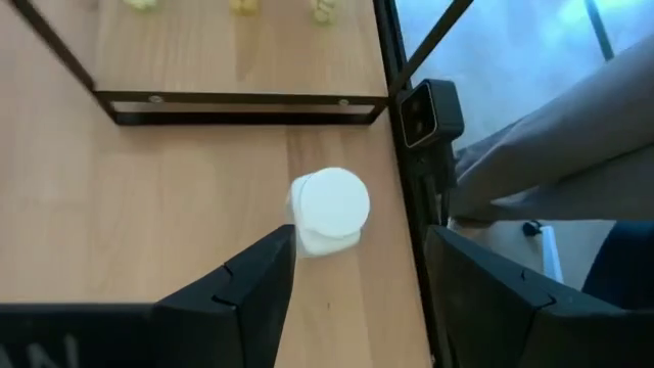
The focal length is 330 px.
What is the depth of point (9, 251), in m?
0.21
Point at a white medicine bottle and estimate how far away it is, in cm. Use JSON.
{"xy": [329, 208], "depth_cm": 18.1}
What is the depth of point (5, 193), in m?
0.22
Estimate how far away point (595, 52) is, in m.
1.54
